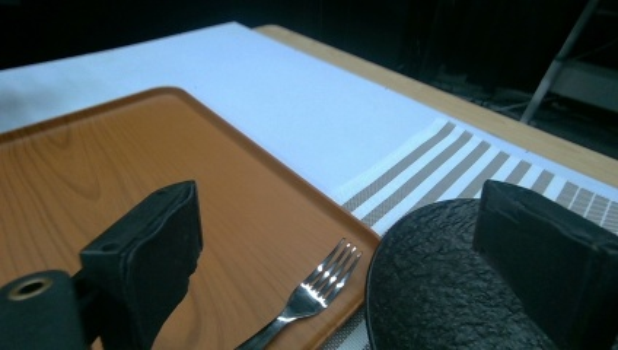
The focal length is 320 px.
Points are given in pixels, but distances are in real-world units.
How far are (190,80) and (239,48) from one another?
0.141 meters

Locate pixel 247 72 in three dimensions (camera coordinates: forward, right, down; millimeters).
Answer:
(496, -96, -161)

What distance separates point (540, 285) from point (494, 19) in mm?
1866

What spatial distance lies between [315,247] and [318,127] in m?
0.177

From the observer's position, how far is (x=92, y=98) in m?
0.419

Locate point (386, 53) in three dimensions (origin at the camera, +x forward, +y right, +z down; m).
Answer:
(1.645, 0.408, -0.633)

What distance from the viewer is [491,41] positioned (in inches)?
62.49

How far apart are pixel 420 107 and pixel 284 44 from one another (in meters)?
0.327

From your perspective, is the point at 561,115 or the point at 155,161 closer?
the point at 155,161

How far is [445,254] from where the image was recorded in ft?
0.783

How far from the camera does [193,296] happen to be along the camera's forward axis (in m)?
0.219

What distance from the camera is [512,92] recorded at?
1639mm

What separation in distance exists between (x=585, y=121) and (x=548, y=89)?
0.327 meters

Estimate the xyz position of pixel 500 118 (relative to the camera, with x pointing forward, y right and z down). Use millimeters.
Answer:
(437, 267, -78)

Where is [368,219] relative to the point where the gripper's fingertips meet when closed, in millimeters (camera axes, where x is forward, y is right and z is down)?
(167, 43, 33)

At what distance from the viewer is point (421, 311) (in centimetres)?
20.5

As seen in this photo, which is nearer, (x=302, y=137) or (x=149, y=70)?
(x=302, y=137)

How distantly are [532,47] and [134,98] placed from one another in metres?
1.761

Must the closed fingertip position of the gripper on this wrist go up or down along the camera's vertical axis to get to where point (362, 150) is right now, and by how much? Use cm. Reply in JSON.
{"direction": "up", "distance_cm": 3.3}

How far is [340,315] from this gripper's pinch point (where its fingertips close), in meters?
0.131

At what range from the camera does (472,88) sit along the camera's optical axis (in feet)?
5.761

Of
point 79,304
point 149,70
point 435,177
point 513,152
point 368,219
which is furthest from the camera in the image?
point 149,70

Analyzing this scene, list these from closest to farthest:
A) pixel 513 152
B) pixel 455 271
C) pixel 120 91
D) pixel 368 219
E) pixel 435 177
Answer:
pixel 455 271 < pixel 368 219 < pixel 435 177 < pixel 513 152 < pixel 120 91

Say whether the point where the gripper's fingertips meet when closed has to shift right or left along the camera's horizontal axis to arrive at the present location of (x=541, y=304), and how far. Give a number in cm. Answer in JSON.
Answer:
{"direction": "right", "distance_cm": 4.3}

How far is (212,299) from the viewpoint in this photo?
0.716 feet

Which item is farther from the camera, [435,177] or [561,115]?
[561,115]

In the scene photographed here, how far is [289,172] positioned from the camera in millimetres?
305
